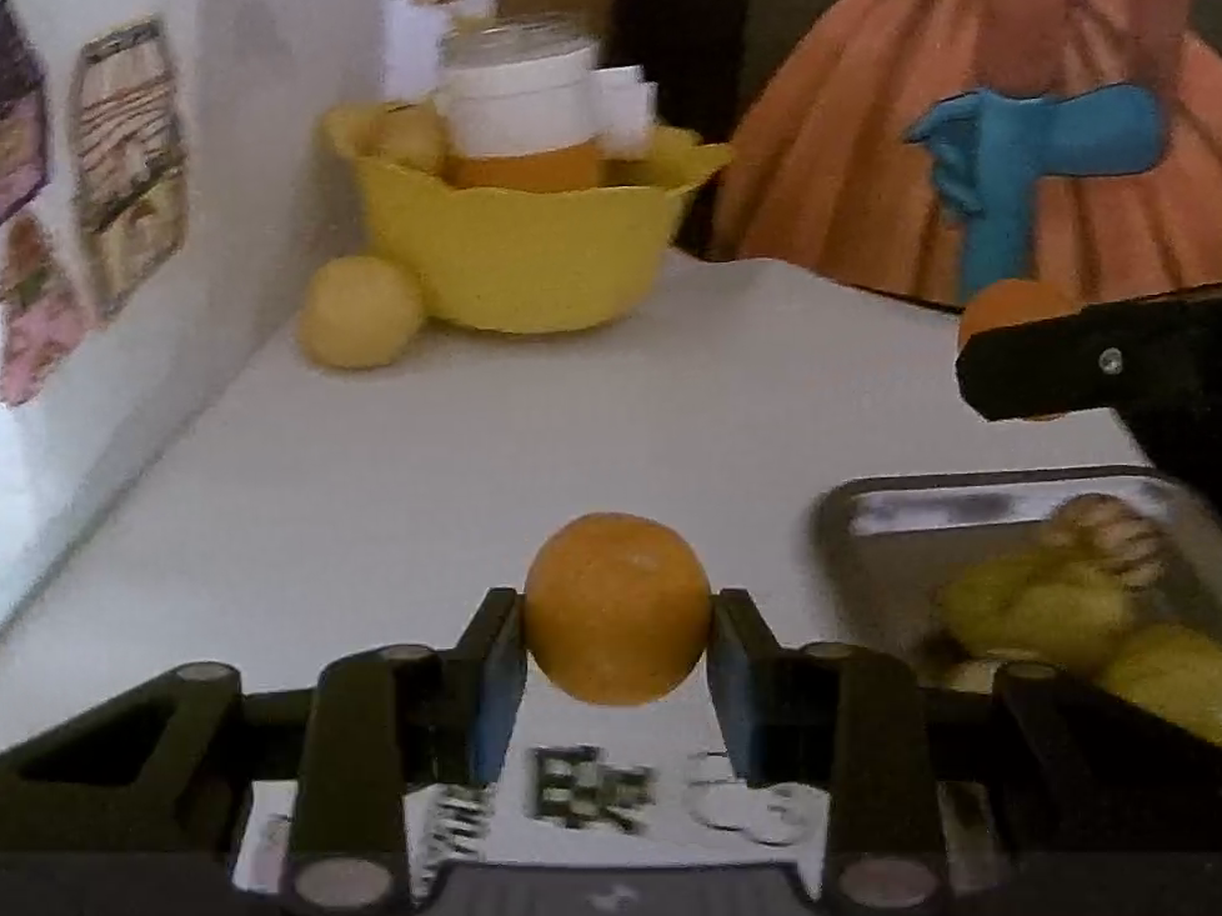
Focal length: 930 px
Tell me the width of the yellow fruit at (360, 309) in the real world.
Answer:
60mm
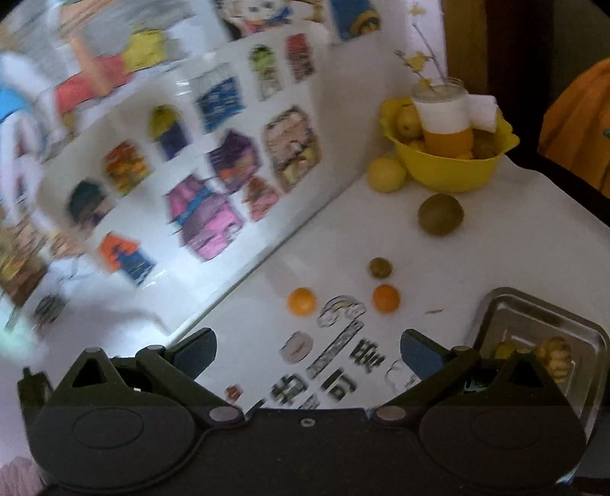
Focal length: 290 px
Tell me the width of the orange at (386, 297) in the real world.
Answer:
33mm
